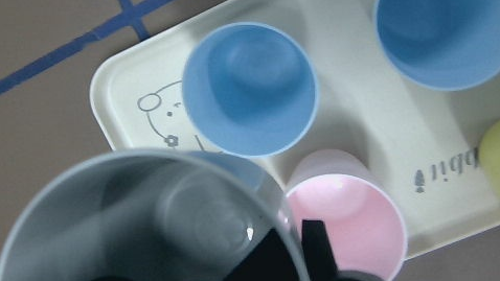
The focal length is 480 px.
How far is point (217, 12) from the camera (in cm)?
34.0
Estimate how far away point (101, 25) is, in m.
0.357
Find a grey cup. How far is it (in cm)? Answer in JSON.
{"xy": [126, 242], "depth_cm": 18.4}
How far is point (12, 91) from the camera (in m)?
0.372
